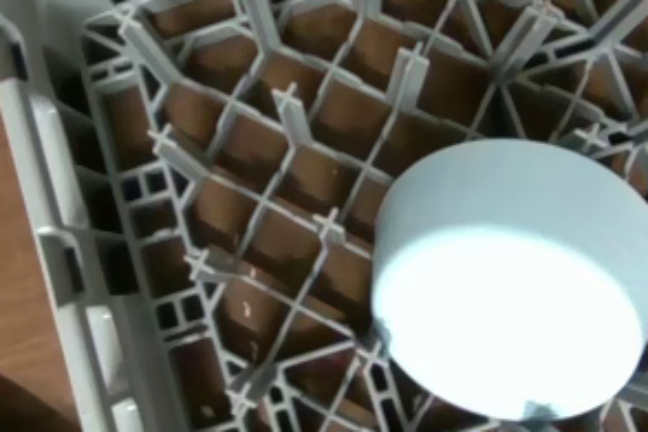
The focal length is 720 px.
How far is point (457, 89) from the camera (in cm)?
36.6
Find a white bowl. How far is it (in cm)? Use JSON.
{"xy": [521, 261], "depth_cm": 24.7}
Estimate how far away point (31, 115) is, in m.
0.29
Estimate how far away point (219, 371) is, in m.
0.36
